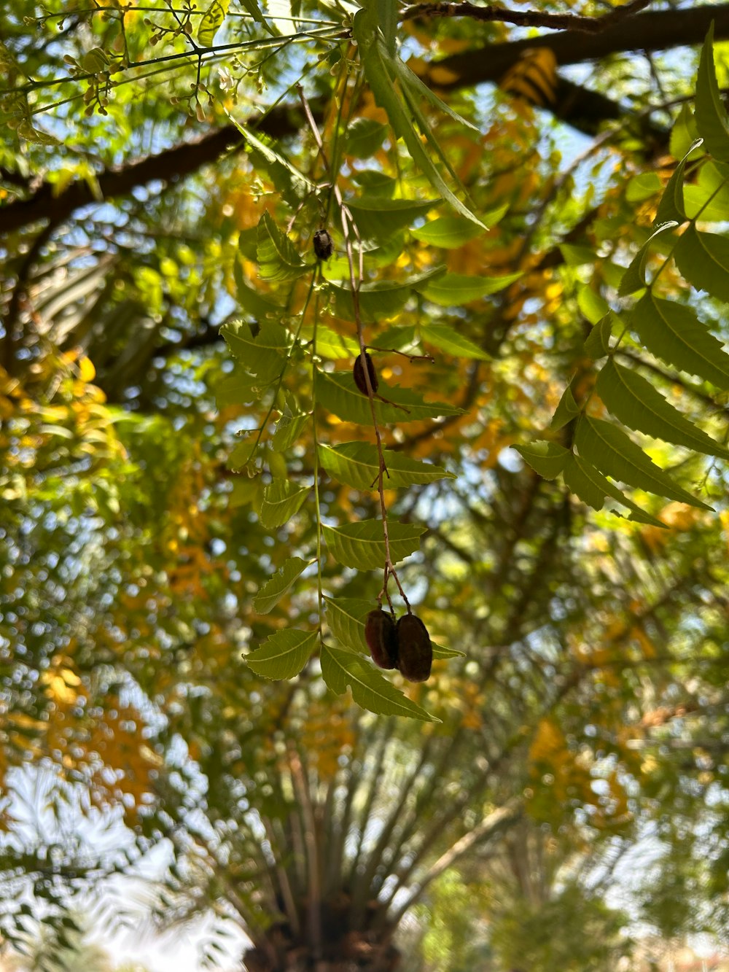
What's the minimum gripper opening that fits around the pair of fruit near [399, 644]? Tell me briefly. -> Roughly 1.5 cm.
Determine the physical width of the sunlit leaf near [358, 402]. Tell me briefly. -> Looks like 1.1 cm.
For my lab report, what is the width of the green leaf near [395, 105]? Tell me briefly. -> 1.1 cm
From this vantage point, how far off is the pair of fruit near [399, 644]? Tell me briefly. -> Looks like 35.7 cm.
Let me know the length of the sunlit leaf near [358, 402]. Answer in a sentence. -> It measures roughly 4.1 cm.
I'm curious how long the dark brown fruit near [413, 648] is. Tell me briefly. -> 1.7 cm.
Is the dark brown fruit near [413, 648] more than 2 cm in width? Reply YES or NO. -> NO
